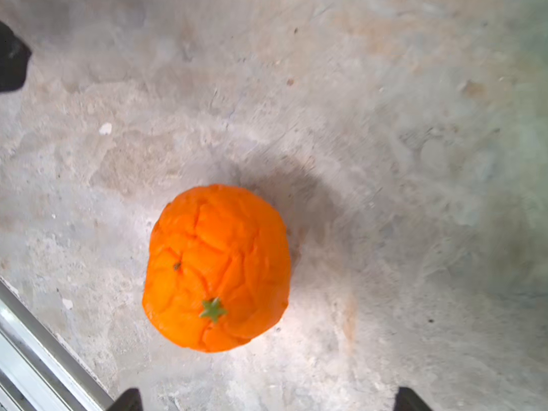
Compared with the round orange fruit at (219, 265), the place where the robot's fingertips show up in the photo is lower.
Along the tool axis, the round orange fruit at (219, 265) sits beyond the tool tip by 5 centimeters.
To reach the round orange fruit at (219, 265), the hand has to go left.
